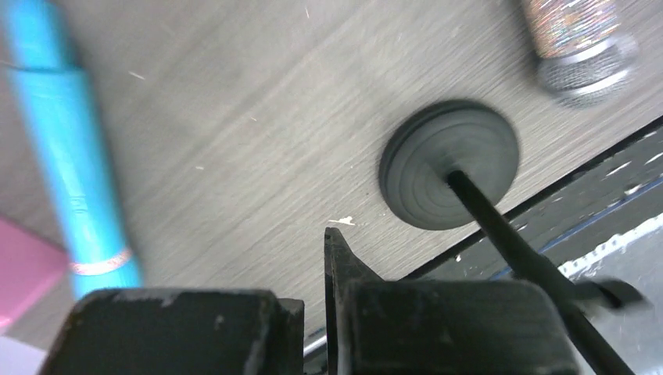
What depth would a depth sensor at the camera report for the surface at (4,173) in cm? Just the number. 24.1
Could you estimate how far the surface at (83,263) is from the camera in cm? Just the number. 25.1
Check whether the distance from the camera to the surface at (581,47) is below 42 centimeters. yes
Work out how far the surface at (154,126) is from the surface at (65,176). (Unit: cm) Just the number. 6.4
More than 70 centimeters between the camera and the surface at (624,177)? no
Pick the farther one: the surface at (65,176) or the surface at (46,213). surface at (46,213)
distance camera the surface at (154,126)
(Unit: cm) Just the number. 23.7
